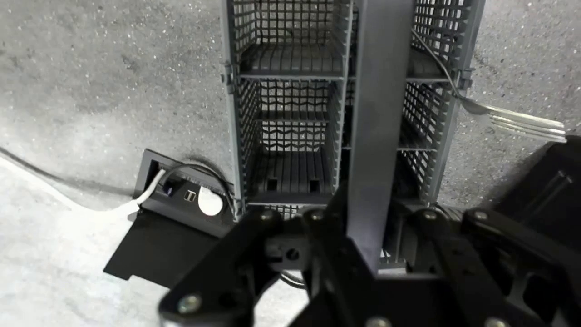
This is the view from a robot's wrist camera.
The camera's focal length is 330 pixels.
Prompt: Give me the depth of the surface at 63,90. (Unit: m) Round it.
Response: Approximately 0.43 m

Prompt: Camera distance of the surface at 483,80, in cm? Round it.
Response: Approximately 39 cm

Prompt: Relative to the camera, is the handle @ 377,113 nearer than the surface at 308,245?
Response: No

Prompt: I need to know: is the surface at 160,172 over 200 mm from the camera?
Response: Yes

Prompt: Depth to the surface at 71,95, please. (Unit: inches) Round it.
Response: Approximately 17 in

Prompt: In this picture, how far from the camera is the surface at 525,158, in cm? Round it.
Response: Approximately 43 cm

